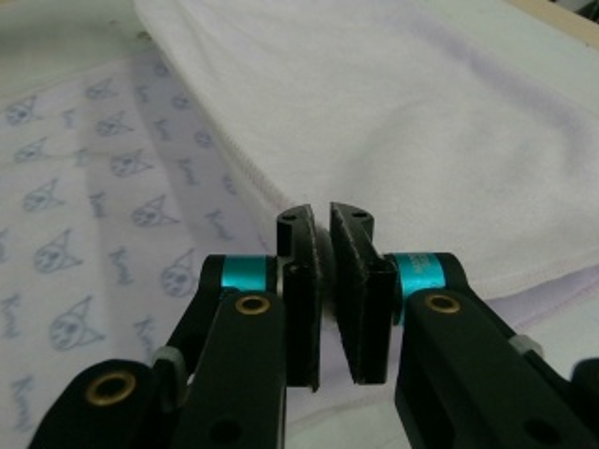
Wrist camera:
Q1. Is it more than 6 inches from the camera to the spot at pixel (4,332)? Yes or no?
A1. Yes

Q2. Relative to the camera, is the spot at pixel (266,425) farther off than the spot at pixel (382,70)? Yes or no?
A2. No

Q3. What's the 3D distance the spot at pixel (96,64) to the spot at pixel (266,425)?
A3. 15.8 inches

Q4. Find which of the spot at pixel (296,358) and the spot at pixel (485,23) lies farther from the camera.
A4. The spot at pixel (485,23)

